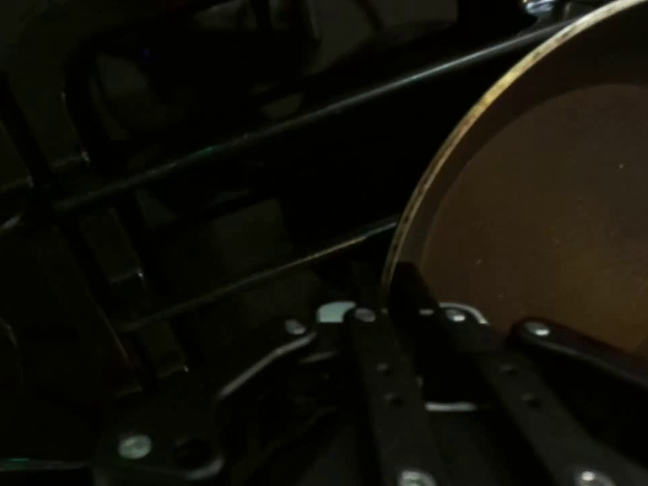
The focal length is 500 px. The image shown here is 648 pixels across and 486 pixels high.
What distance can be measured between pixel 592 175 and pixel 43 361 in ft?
0.806

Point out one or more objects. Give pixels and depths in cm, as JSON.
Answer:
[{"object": "grates", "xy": [335, 106], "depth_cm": 16.9}]

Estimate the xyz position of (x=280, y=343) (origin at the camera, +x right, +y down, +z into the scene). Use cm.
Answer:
(-1.0, 2.3, 11.3)

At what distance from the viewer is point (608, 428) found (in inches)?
4.26

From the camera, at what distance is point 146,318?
0.586 feet

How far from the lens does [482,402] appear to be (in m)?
0.096

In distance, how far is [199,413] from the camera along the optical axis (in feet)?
0.295

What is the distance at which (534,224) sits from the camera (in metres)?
0.193

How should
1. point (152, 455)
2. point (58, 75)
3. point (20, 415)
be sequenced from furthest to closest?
point (20, 415) → point (58, 75) → point (152, 455)

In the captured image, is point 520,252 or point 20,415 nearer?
point 520,252

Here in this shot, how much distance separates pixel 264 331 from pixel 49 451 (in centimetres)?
19.0

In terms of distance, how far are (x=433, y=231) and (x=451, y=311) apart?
55 mm

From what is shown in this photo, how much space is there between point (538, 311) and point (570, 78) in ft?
0.301

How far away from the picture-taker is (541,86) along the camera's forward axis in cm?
16.3

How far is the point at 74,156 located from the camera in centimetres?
17.9

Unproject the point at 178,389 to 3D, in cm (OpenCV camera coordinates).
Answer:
(-2.9, 2.9, 9.6)

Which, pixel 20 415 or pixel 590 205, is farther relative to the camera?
pixel 20 415

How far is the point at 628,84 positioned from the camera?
0.179 metres
